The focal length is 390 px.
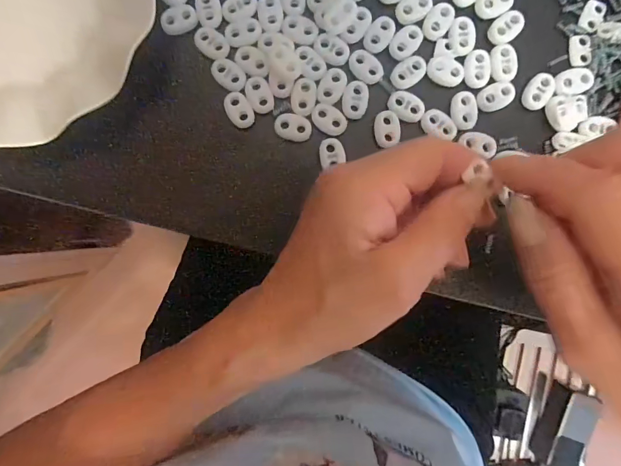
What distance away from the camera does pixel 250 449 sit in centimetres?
21.6

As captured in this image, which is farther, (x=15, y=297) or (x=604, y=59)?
(x=15, y=297)

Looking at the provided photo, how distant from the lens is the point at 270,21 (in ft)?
0.78

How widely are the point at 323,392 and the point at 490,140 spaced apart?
0.689ft

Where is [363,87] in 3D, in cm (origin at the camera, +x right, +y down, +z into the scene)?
(3.2, -8.8, 23.7)

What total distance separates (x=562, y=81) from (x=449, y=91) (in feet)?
0.22

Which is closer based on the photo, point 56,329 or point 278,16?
point 278,16

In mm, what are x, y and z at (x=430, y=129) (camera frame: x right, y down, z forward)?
(72, -62, 238)

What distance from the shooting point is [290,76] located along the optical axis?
23.0 centimetres

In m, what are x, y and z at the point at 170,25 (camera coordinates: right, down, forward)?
(-0.085, -0.126, 0.231)

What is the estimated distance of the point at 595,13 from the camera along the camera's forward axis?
0.813ft

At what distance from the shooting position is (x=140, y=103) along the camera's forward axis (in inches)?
8.88

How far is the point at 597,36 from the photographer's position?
0.807 feet

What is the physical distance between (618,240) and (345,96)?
156 millimetres

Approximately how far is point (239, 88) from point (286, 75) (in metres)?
0.03

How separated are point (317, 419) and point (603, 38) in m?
0.30

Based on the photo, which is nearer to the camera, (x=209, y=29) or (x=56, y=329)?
(x=209, y=29)

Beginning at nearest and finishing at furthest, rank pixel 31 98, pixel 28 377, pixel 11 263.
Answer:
pixel 31 98 < pixel 11 263 < pixel 28 377

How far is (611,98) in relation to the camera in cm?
24.5

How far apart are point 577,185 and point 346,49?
15.3 centimetres

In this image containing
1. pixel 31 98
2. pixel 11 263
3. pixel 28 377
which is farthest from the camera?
pixel 28 377

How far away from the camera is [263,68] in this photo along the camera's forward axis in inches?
9.24

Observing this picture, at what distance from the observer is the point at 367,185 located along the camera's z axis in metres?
0.15
